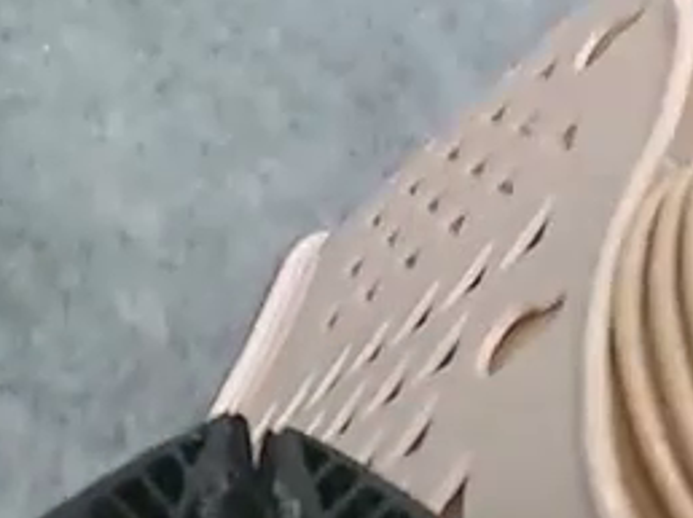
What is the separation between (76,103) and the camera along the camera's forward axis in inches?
12.13

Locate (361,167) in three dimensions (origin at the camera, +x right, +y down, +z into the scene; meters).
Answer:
(0.004, -0.026, 0.347)

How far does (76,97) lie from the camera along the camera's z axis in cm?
30.9

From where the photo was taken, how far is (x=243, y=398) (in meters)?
0.284

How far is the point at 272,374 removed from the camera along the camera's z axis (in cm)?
28.1

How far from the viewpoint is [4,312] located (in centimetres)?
27.4

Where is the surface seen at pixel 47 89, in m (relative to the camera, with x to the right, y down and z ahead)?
(-0.076, -0.043, 0.306)

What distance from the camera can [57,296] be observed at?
0.282 meters

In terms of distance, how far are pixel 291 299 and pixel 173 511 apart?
0.625ft

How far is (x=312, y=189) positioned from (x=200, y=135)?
35 mm

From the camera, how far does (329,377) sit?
232 millimetres

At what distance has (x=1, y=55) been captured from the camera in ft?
0.995

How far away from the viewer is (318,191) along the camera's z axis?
33.5cm

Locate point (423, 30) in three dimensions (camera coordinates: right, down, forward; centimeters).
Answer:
(2.4, -7.3, 38.5)

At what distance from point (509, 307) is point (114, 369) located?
0.139 metres
